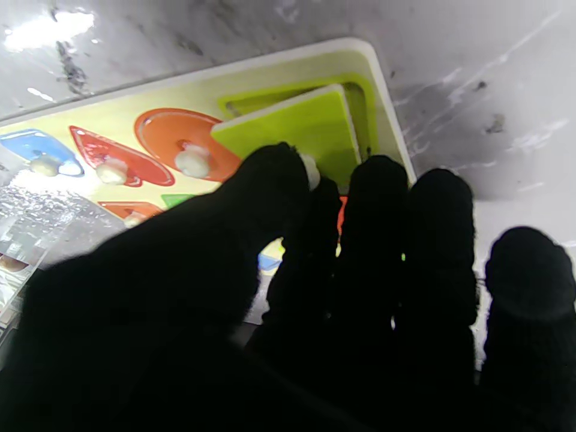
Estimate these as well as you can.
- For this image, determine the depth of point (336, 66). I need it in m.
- 0.088 meters
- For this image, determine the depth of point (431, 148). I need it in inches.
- 4.1 inches
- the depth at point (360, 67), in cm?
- 8.5 centimeters
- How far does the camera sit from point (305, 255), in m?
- 0.124 meters
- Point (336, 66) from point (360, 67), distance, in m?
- 0.007 meters
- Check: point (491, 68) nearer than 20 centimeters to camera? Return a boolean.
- true
